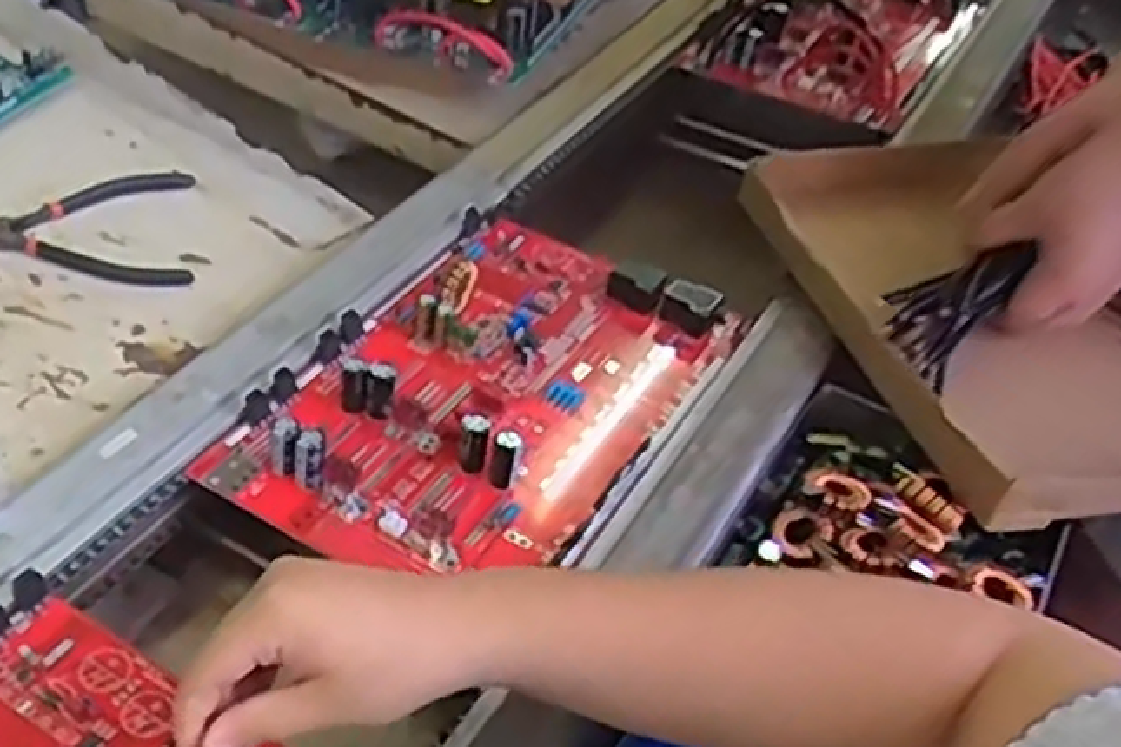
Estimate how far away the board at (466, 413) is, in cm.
64.1
